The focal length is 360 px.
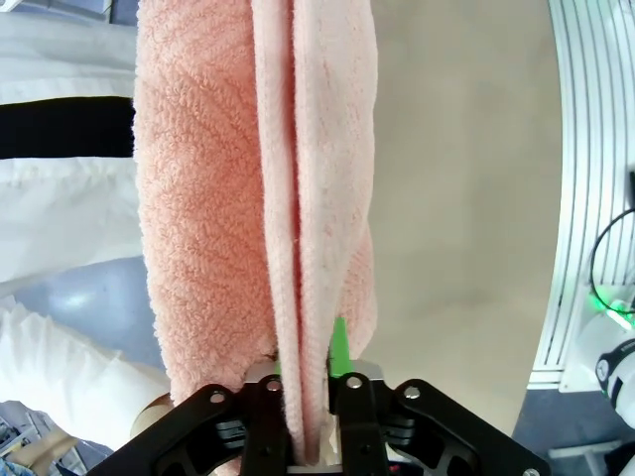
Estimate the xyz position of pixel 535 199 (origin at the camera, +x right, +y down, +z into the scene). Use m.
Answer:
(0.299, -0.060, 0.427)

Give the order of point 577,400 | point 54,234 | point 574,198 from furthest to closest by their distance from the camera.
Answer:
point 577,400 → point 574,198 → point 54,234

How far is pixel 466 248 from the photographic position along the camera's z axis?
1.533ft

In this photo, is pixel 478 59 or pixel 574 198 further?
pixel 574 198

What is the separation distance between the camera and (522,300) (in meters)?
0.461

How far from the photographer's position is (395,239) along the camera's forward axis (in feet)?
1.610

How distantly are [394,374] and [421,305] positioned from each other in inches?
4.94

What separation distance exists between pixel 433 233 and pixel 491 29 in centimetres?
30.2

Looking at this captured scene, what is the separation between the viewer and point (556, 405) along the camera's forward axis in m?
1.326

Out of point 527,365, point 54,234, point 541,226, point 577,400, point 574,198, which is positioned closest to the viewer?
point 54,234

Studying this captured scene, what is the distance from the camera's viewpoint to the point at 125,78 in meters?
0.430

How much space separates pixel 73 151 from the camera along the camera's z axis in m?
0.374

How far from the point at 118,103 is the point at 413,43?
1.354 feet

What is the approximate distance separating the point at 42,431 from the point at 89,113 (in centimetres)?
413.4

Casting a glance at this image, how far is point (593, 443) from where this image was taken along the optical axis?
4.260 feet

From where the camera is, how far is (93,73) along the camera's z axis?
1.243ft

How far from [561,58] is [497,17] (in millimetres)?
203

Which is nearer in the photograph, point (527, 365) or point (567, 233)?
point (527, 365)

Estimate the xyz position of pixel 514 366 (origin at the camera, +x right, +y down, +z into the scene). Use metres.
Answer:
(0.311, 0.192, 0.483)

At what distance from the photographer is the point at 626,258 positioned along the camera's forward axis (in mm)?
508

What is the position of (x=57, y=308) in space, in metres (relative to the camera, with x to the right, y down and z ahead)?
(-1.851, 0.463, 2.073)

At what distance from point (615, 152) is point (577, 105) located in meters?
0.114

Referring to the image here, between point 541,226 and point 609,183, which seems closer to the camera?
point 541,226
